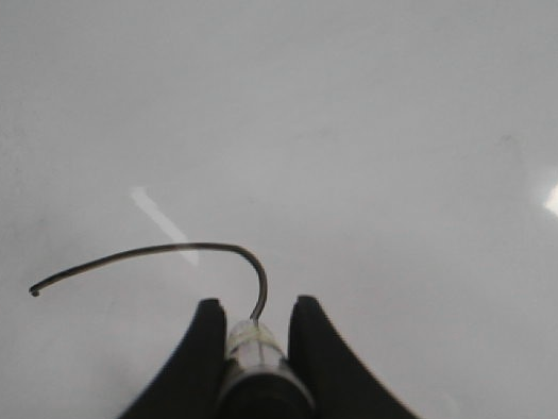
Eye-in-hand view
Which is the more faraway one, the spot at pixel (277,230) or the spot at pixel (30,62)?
the spot at pixel (30,62)
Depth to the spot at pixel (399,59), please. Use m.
0.228 m
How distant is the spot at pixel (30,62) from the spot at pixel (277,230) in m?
0.158 m
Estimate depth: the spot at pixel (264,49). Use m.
0.234 m
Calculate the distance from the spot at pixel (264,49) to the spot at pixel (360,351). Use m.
0.136 m
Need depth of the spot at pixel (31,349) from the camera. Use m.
0.214 m
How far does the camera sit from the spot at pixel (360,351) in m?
0.199 m
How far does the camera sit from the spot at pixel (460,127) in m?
0.216 m
